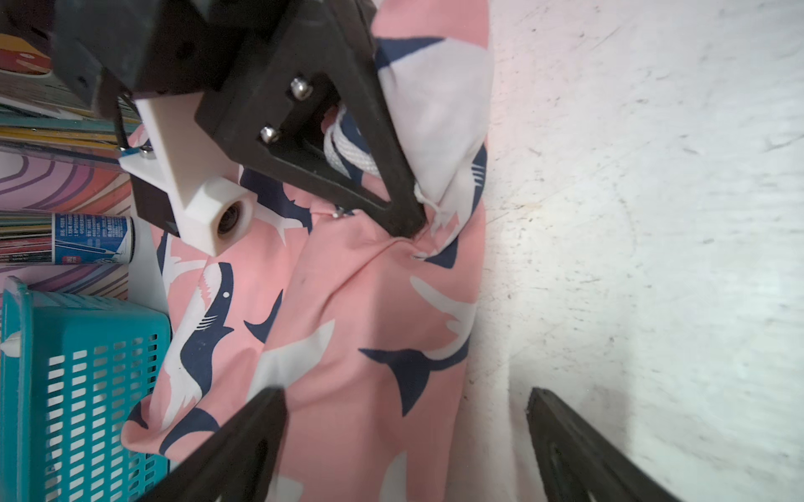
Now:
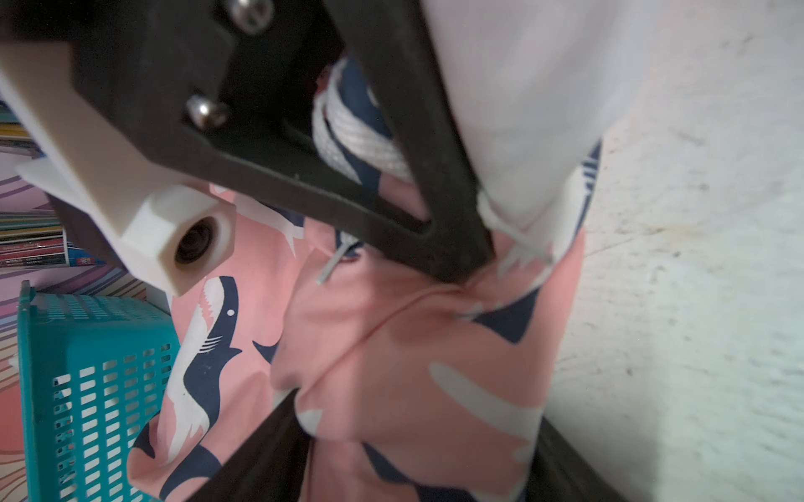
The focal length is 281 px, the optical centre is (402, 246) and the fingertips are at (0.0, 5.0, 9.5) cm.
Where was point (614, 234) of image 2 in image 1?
[499, 210]
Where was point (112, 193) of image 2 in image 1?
[185, 180]
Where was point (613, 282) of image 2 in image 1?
[499, 240]
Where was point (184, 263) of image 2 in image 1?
[220, 233]
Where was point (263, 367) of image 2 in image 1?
[252, 344]
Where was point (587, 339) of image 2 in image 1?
[486, 278]
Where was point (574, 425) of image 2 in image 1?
[480, 338]
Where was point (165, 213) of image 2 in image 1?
[214, 195]
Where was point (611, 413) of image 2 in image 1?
[500, 325]
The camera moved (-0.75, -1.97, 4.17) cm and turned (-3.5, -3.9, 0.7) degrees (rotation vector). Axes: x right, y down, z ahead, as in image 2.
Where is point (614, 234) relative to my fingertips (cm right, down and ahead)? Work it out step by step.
In image 1: (499, 210)
Lens distortion: small
With the camera's turn undone = (499, 210) rotated by (3.5, 3.9, -0.7) degrees = (521, 190)
Shift in x = 521 − 614 = -93 px
Pixels from centre = 521 − 402 = 119 px
Depth = (focal length × move right − pixels from centre × move ahead) / shift = (281 × (-0.75) − 119 × 4.17) / (-93) = (-210.75 − 496.23) / (-93) = -706.98 / (-93) = 7.6 cm
Right of the camera = (x − centre x) × depth / focal length = (614 − 402) × 7.6 / 281 = 5.7 cm
Down from the camera = (y − centre y) × depth / focal length = (234 − 246) × 7.6 / 281 = -0.3 cm
Offset = (right, down, depth) − fingertips = (5.7, -0.3, 7.6) − (0.0, 5.0, 9.5) = (5.7, -5.3, -1.9) cm
Between the fingers? no
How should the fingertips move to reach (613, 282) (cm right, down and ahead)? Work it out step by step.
In image 1: (499, 240)
Lens distortion: small
With the camera's turn undone = (499, 240) rotated by (3.5, 3.9, -0.7) degrees = (521, 221)
Shift in x = 521 − 613 = -92 px
Pixels from centre = 521 − 402 = 119 px
Depth = (focal length × move right − pixels from centre × move ahead) / shift = (281 × (-0.75) − 119 × 4.17) / (-92) = (-210.75 − 496.23) / (-92) = -706.98 / (-92) = 7.7 cm
Right of the camera = (x − centre x) × depth / focal length = (613 − 402) × 7.7 / 281 = 5.8 cm
Down from the camera = (y − centre y) × depth / focal length = (282 − 246) × 7.7 / 281 = 1.0 cm
Offset = (right, down, depth) − fingertips = (5.8, 1.0, 7.7) − (0.0, 5.0, 9.5) = (5.8, -4.0, -1.8) cm
Between the fingers? no
